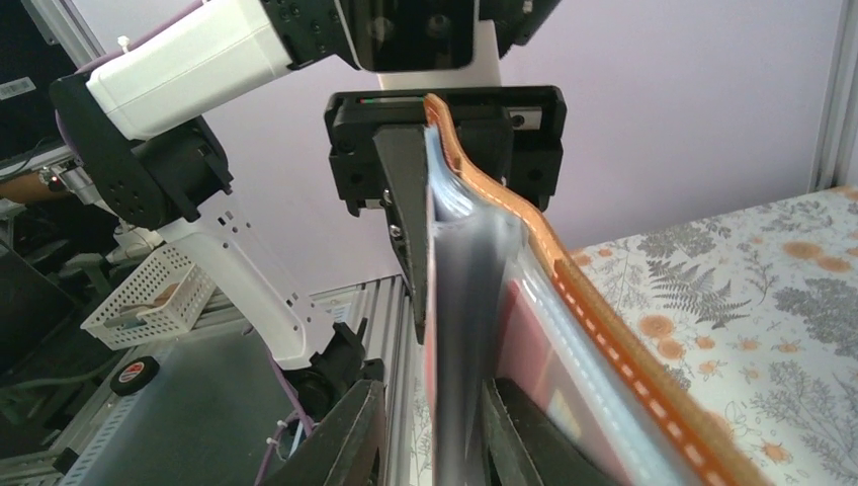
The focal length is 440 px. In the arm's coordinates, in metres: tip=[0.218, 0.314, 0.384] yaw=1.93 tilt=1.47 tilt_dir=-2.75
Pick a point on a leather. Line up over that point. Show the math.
Leather: pixel (573, 288)
Going straight down, the gripper lands at: (457, 444)
Error right in the image ≈ 0.032 m
Error up in the image ≈ 0.003 m
Image right, in the arm's axes = (cos(yaw), sin(yaw)) = (cos(1.93), sin(1.93)) = (-0.352, 0.936)
Image up, in the arm's axes = (-sin(yaw), cos(yaw)) = (-0.936, -0.352)
Move = error right × image right + error up × image up = 0.032 × (-0.352, 0.936) + 0.003 × (-0.936, -0.352) = (-0.014, 0.029) m
Goal = tip + move = (0.218, 0.314) + (-0.014, 0.029) = (0.204, 0.343) m
Distance to move = √((-0.014)² + 0.029²) = 0.032 m
Lined up before the move (within 0.02 m)? 0.032 ≥ 0.02, so no
